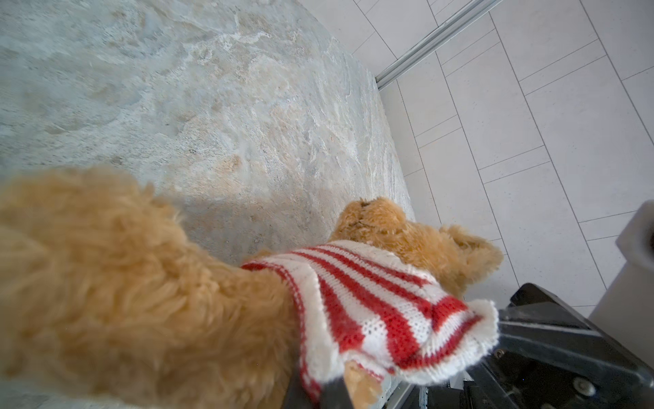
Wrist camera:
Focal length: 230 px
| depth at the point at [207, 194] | 219 millimetres |
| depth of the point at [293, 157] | 327 millimetres |
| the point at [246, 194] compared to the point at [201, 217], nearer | The point at [201, 217] |
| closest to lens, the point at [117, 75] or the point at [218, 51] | The point at [117, 75] |
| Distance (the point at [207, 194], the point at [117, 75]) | 113 millimetres |
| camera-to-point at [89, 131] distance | 168 millimetres |
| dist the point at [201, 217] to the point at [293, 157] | 159 millimetres |
